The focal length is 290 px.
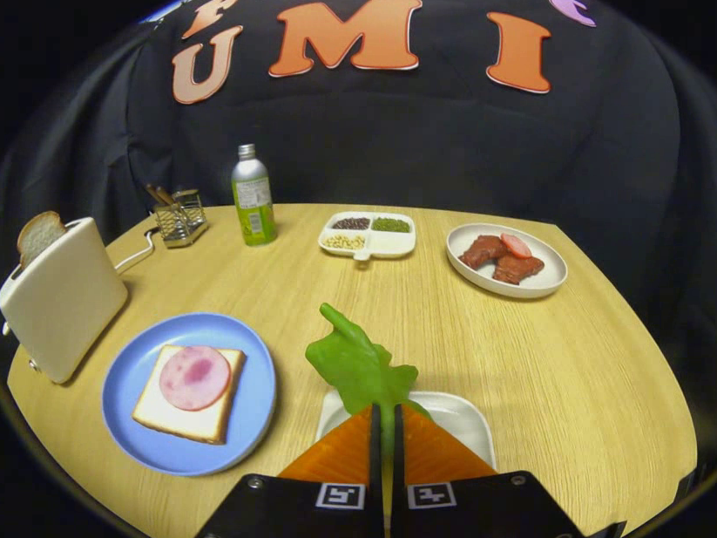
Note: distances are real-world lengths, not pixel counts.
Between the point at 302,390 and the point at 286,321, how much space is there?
106 millimetres

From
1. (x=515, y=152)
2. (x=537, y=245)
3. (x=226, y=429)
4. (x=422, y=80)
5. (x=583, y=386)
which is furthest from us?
(x=515, y=152)

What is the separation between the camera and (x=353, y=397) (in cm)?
16.1

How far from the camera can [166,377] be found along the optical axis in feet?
0.661

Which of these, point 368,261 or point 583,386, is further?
point 368,261

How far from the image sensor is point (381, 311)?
33.3cm

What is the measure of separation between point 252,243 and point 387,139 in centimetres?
40.4

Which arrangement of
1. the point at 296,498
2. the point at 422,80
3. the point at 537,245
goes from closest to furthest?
1. the point at 296,498
2. the point at 537,245
3. the point at 422,80

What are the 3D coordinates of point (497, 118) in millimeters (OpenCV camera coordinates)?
(301, -409, 513)

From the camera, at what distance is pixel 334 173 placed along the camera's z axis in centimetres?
68.2

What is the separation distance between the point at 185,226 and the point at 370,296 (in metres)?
0.405

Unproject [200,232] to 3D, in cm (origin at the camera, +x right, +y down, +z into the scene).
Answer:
(-33.5, -9.5, 53.7)

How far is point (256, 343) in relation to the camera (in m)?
0.251

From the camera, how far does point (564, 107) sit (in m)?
0.435

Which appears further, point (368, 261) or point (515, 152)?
point (515, 152)

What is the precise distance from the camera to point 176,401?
0.593 feet

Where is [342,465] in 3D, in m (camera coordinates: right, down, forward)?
(-0.008, 0.080, 0.080)

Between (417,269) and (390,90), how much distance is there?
1.591 ft

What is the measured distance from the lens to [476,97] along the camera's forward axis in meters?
0.493

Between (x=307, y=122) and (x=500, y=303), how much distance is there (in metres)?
0.625

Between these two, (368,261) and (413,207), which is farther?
(413,207)

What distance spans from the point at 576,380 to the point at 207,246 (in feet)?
2.035

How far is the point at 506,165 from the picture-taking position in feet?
1.897
